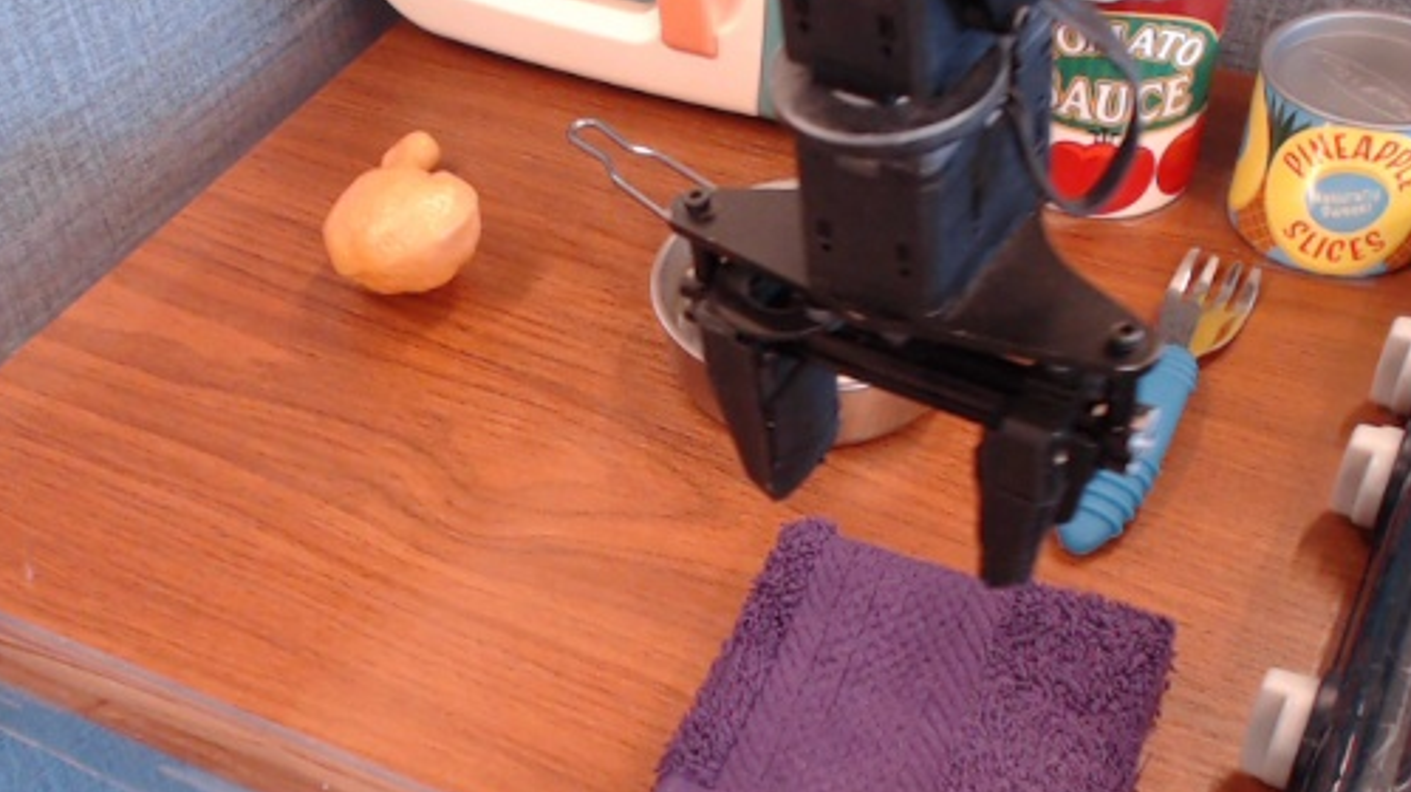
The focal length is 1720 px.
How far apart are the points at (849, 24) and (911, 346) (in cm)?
7.6
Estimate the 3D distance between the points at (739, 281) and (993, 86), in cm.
7.7
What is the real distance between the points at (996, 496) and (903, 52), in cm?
9.3
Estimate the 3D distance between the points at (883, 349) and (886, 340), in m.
0.002
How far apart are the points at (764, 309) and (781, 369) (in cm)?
1.4
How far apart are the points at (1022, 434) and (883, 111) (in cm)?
6.7
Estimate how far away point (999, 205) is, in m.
0.314
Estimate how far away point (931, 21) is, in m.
0.268
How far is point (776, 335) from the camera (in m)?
0.344
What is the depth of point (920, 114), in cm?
27.4
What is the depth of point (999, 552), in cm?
34.0
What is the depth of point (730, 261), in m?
0.343
